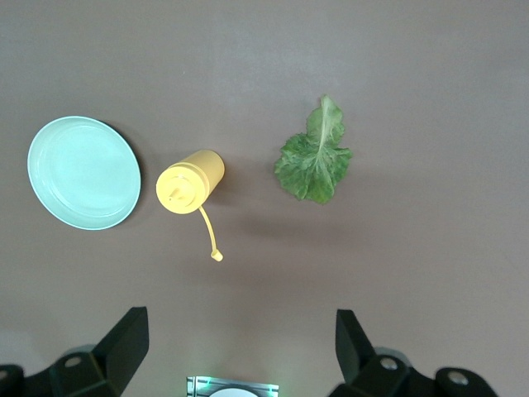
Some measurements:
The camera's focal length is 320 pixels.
### Find the distance between the leaf and the camera. Report lengths in metres.
roughly 0.53 m

### Before grasping the yellow squeeze bottle, should you move the gripper right?
no

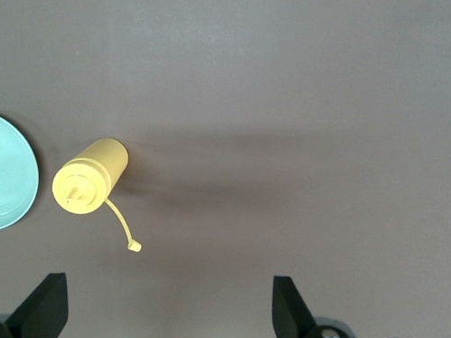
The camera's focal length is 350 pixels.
### Find the distance between the yellow squeeze bottle and the camera. Report lengths in metres.
roughly 0.39 m

### Before grasping the yellow squeeze bottle, should you move the gripper right?
no

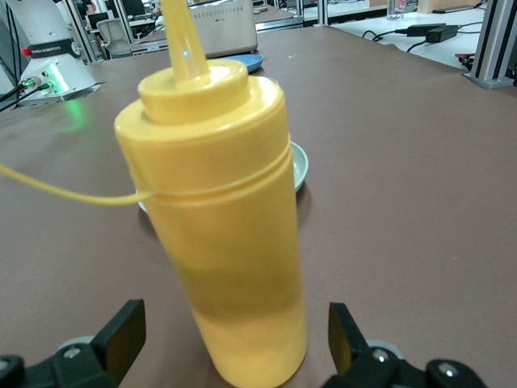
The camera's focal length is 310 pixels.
### Find the distance between the yellow squeeze bottle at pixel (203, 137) and the camera. Report lengths in metres.
roughly 0.09 m

